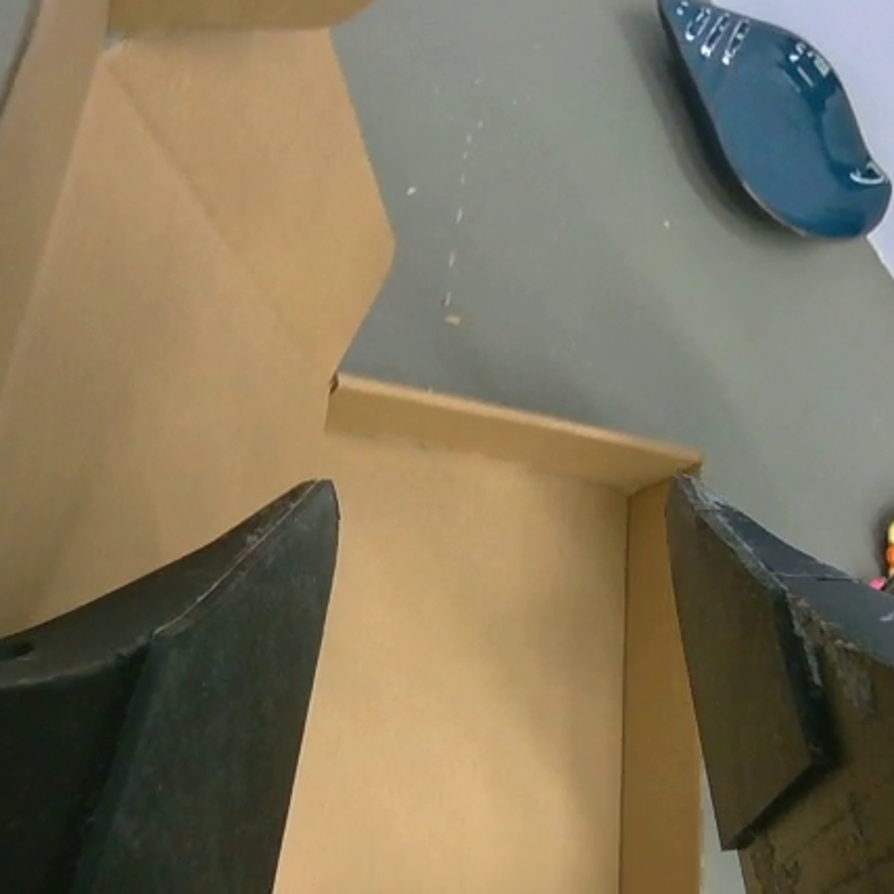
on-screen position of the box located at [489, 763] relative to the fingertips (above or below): Below.
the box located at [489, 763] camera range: 370 millimeters.
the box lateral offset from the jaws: Left: 3 millimeters.
